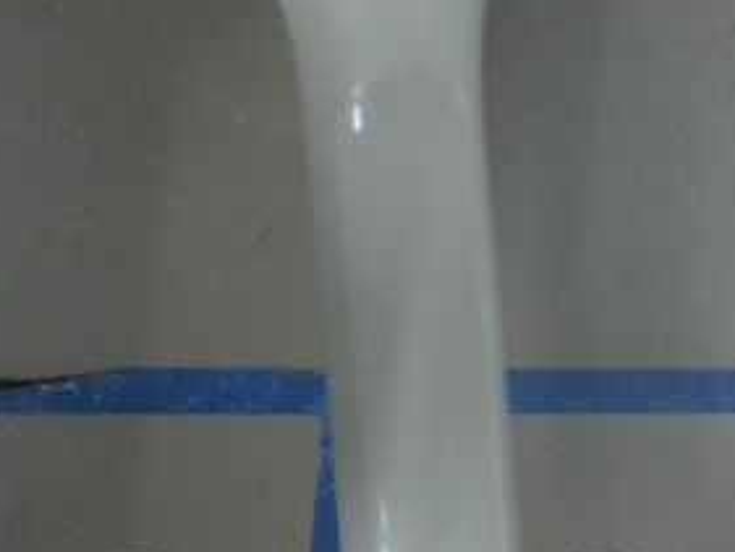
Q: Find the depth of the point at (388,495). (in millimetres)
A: about 198 mm
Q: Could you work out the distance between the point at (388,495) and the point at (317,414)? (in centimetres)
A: about 4.2 cm
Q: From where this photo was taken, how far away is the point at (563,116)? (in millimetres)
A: about 220 mm
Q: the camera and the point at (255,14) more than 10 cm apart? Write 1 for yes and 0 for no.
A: 1
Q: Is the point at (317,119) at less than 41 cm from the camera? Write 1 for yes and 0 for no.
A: 1
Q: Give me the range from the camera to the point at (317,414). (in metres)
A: about 0.236 m
